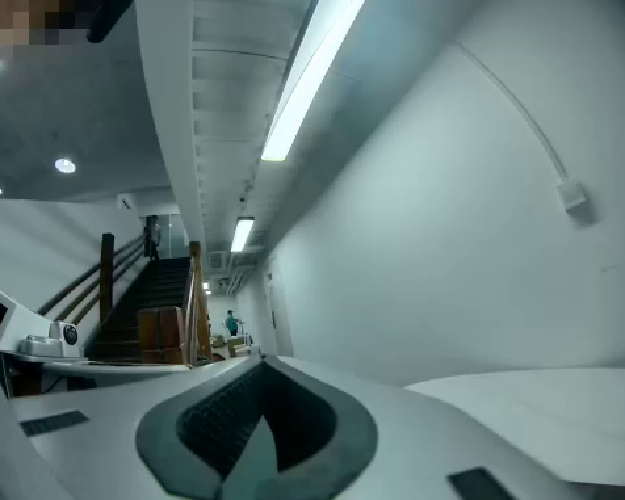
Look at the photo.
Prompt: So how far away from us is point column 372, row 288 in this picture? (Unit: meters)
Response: Roughly 1.40 metres.

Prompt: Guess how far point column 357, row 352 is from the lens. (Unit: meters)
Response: Estimated at 1.55 metres.

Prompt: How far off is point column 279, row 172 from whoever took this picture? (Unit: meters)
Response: Around 2.02 metres.

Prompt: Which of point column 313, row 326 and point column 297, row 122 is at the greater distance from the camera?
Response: Point column 313, row 326 is deeper.

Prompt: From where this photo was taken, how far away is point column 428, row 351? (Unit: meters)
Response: Estimated at 1.00 metres.

